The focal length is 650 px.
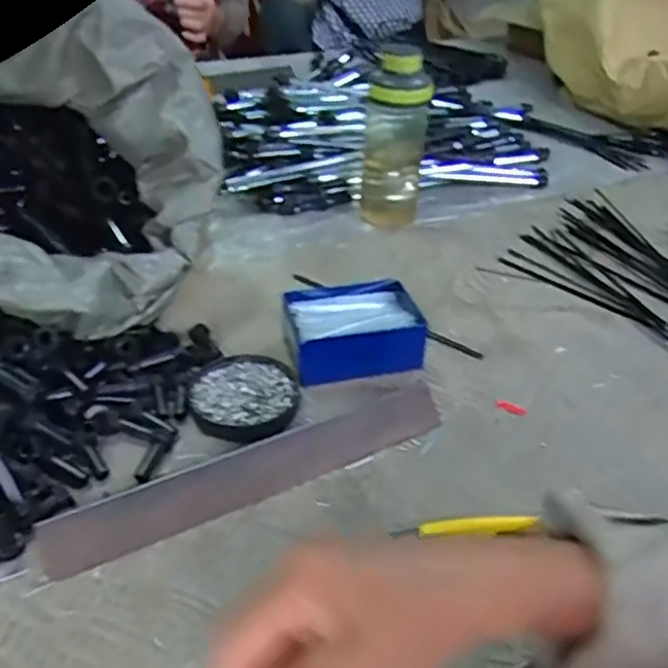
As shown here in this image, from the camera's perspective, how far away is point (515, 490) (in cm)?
44.7

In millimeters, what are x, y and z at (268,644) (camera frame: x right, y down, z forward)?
(-24, 114, 239)

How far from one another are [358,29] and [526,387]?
2443 mm

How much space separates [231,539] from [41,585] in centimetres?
11.1

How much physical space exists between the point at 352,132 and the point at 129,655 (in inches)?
26.54

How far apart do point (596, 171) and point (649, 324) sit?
44.2 cm

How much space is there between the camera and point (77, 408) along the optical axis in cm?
47.4

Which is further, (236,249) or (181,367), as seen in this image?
(236,249)

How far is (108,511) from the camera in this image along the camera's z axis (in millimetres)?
399

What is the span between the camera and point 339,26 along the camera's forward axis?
2.636 meters

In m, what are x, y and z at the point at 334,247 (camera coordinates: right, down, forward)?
(0.000, -0.099, 0.744)

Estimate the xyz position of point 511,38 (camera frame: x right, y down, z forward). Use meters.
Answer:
(0.467, -0.780, 1.722)

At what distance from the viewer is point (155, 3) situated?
1356 millimetres

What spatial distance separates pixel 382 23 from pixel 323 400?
2.507 m

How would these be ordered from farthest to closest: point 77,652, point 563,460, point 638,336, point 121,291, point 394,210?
point 394,210 → point 638,336 → point 121,291 → point 563,460 → point 77,652

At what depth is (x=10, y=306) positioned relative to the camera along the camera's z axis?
18.16 inches

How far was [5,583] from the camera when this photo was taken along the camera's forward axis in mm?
378

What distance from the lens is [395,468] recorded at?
466 millimetres

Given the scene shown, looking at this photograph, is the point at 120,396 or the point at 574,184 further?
the point at 574,184

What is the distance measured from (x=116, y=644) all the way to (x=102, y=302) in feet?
0.838

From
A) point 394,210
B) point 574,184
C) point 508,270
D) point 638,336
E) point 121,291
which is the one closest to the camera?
point 121,291

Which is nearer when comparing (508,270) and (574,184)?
(508,270)

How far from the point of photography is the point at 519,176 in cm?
90.4
